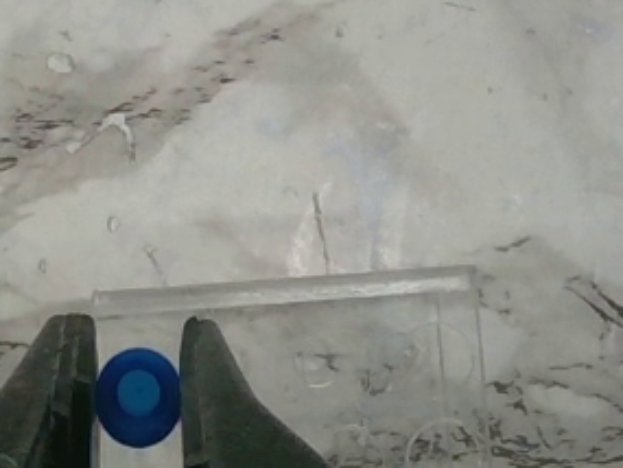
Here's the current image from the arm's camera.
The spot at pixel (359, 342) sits 22.0 cm from the camera.
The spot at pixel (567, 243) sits 23.0 cm from the camera.
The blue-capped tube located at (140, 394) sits 13.6 cm from the camera.
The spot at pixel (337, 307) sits 22.0 cm from the camera.
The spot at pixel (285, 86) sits 22.2 cm from the camera.
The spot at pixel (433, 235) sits 22.5 cm from the camera.
